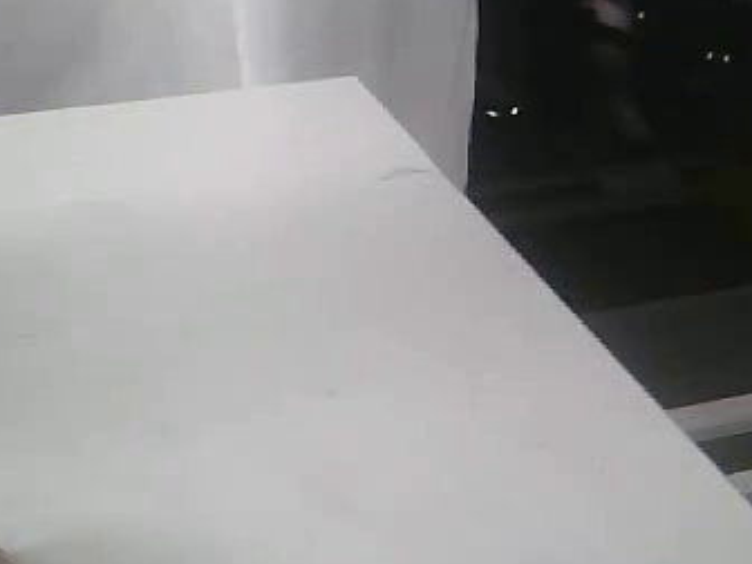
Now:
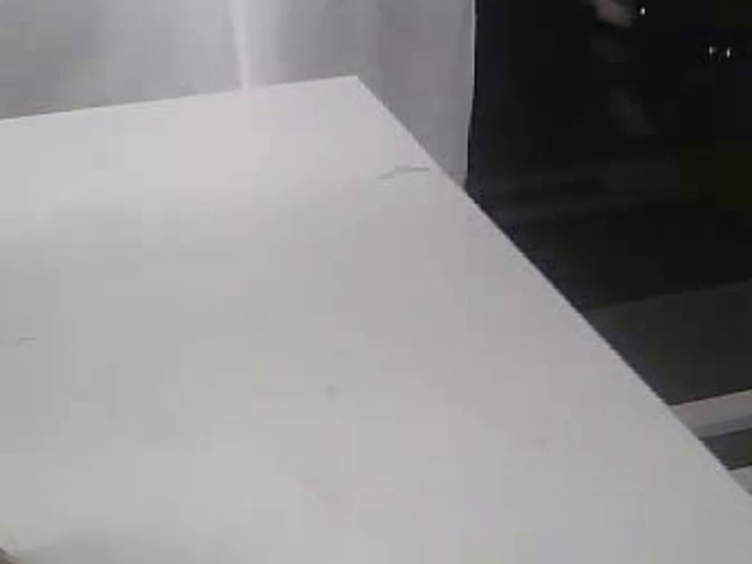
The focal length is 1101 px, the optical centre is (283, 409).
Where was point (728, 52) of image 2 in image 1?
[726, 58]
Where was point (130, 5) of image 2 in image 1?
[131, 3]
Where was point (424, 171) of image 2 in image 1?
[423, 173]
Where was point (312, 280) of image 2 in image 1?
[310, 280]
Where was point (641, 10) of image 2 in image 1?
[639, 14]
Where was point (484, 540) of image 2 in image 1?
[481, 541]
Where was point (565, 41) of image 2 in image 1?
[564, 45]
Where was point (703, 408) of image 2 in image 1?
[699, 412]
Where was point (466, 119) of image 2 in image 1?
[466, 121]
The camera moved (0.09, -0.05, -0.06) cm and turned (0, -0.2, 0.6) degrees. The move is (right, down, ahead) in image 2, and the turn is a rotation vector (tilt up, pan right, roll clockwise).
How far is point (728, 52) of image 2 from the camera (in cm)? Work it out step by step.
Match in image 1: (726, 58)
Lens distortion: small
With the camera's turn undone = (726, 58) rotated by (0, 0.2, -0.6) degrees = (727, 53)
Parallax in x = 727 - 728 = -1 px, too small to triangulate
Depth by eye: about 179.2 cm
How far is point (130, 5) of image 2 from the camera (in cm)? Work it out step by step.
Match in image 1: (131, 3)
Lens distortion: small
With the camera's turn undone = (131, 3) rotated by (0, 0.2, -0.6) degrees = (131, 5)
Parallax in x = 131 - 130 = 1 px, too small to triangulate
Depth by eye: about 72.1 cm
